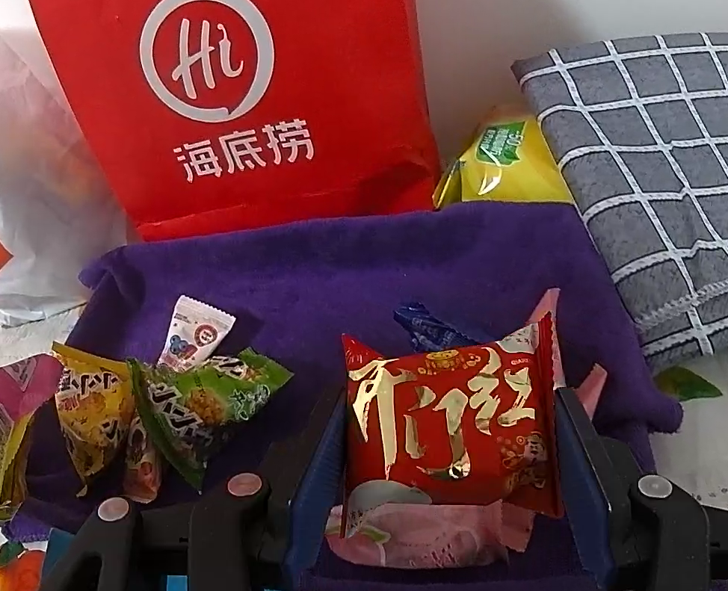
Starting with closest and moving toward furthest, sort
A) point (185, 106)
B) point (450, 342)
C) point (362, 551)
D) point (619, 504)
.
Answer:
1. point (619, 504)
2. point (362, 551)
3. point (450, 342)
4. point (185, 106)

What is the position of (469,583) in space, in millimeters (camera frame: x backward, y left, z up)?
(-132, -31, -99)

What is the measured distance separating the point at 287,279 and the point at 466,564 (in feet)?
0.679

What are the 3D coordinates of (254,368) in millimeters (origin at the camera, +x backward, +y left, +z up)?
(-215, 53, -35)

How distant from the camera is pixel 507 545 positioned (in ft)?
0.453

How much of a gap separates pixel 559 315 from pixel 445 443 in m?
0.139

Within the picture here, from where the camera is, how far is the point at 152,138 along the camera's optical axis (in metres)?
0.259

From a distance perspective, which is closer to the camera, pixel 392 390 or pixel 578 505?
pixel 578 505

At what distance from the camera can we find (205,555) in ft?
0.208

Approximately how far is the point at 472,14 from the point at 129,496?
15.36 inches

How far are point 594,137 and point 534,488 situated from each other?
218mm

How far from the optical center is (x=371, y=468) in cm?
10.2

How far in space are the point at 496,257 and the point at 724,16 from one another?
1.022ft

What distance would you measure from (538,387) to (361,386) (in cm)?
4.4

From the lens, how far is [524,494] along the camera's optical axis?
98 millimetres

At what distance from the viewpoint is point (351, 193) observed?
27.8 centimetres

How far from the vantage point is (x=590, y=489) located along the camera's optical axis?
0.241 feet

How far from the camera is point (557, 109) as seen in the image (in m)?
0.251

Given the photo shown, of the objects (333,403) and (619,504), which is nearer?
(619,504)

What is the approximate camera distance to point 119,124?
0.251 metres

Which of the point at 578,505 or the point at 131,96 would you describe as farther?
the point at 131,96

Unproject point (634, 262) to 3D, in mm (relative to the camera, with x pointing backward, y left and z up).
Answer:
(-197, -131, 16)

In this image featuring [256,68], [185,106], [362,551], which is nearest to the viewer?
[362,551]
